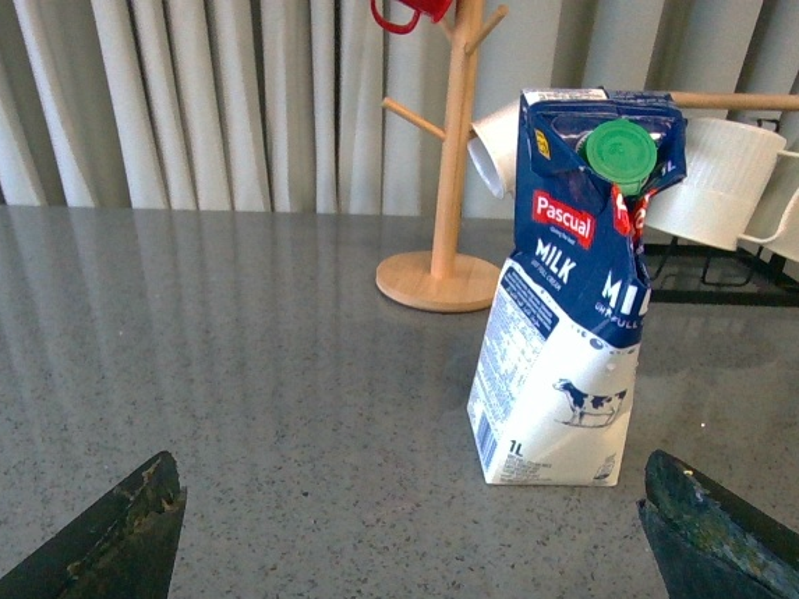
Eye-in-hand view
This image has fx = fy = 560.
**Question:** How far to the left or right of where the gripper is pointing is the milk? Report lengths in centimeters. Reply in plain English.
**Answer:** I need to move sideways to line up with the milk, and the move is 9 centimetres right.

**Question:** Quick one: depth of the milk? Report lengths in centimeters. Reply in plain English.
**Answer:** The milk has a depth from the camera of 25 centimetres.

